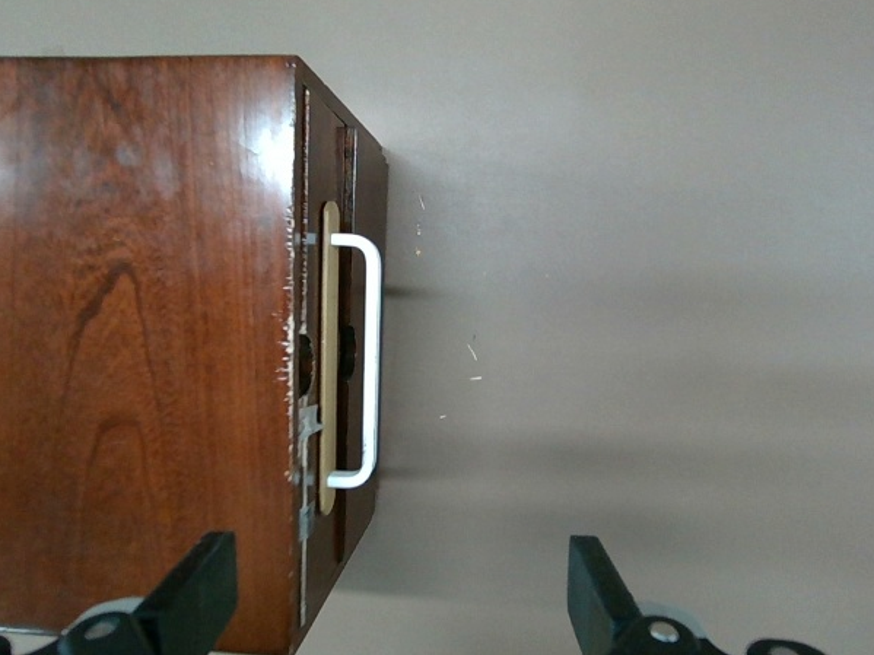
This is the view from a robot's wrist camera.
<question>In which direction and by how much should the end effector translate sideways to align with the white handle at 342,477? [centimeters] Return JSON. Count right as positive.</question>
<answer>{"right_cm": -5.3}</answer>
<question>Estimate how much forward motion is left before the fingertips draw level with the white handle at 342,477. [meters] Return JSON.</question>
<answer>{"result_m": 0.201}</answer>
